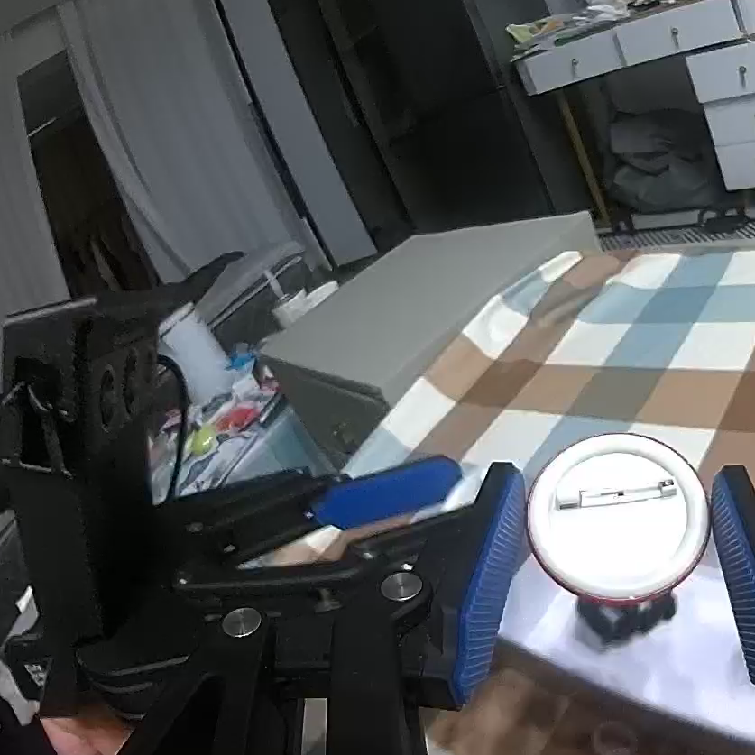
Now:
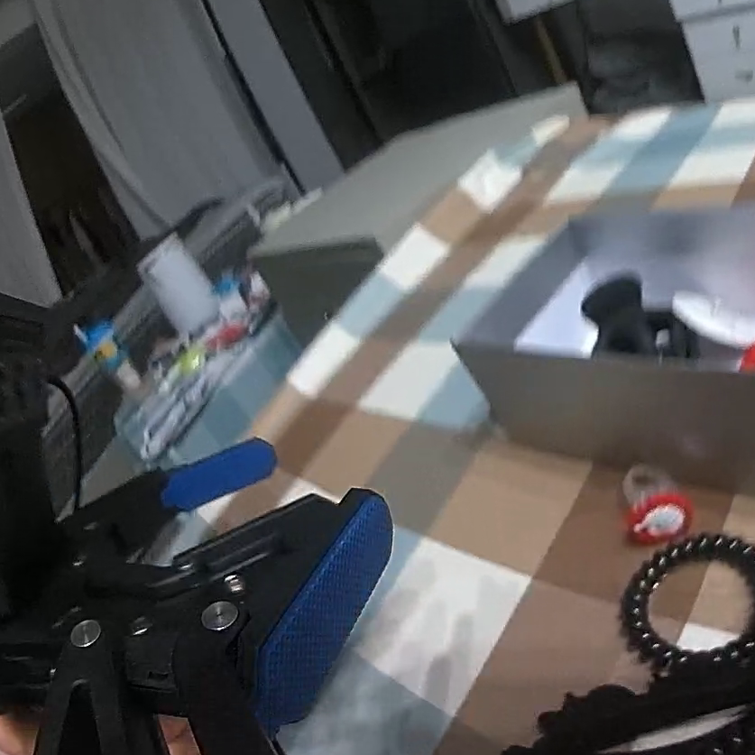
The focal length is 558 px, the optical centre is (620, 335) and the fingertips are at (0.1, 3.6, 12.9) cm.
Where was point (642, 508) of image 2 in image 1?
out of view
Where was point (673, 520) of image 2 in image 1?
out of view
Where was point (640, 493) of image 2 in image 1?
[605, 751]
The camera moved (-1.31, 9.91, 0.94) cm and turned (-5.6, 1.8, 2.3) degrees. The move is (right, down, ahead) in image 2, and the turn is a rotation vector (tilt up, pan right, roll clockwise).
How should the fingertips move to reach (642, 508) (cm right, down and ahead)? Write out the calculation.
Same point in image 1: out of view, so can't triangulate
Depth by eye ≈ 18.3 cm
Right of the camera ≈ 0.8 cm
Down from the camera ≈ 5.9 cm
From the fingertips = (right, down, depth) − fingertips = (0.8, 5.9, 18.3) − (0.1, 3.6, 12.9) = (0.7, 2.3, 5.4) cm
Would the fingertips close on that exact spot? no
